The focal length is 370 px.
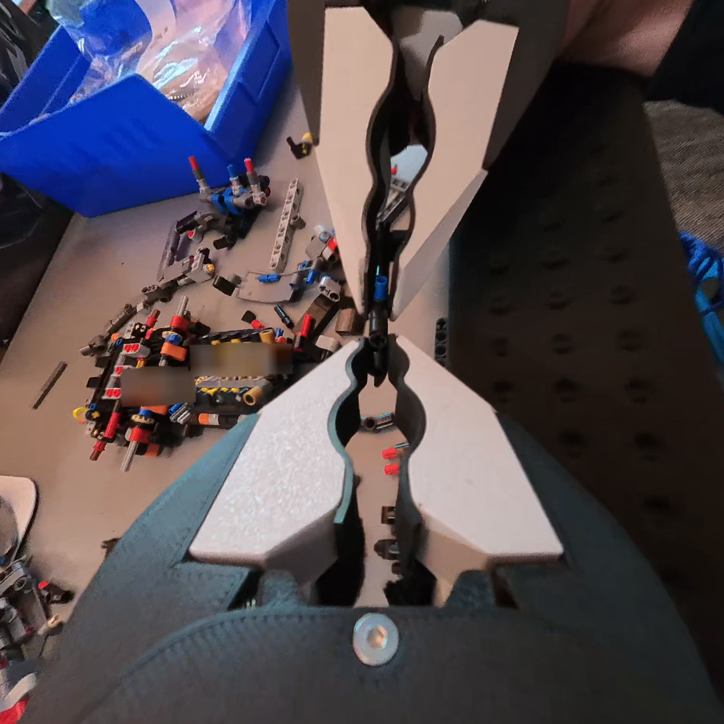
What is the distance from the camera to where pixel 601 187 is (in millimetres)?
176

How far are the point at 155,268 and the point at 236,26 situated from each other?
235 millimetres

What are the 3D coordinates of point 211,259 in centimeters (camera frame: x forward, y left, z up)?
(33.2, 12.7, 8.6)

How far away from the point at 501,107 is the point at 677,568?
160mm

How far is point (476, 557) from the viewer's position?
6.1 cm

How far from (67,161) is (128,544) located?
17.87 inches

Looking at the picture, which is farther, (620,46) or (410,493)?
(620,46)

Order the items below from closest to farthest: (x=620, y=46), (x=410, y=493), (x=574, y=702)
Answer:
(x=574, y=702)
(x=410, y=493)
(x=620, y=46)

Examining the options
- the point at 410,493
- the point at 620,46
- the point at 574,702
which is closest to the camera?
the point at 574,702

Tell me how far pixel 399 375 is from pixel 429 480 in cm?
4.7

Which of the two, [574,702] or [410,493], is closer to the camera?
[574,702]

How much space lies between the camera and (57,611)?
0.244 meters

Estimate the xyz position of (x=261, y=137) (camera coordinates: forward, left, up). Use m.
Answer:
(0.379, 0.096, 0.216)

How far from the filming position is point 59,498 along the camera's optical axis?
0.289 m

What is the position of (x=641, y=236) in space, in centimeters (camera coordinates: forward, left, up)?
(15.8, -12.2, 5.4)

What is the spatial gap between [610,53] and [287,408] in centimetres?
25.0

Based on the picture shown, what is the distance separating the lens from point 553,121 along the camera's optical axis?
0.203 m

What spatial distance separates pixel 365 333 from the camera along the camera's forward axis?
228mm

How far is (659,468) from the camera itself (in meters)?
0.122

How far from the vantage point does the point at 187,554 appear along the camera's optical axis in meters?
0.063

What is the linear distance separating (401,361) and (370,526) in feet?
0.329

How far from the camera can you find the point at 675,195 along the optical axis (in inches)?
35.49
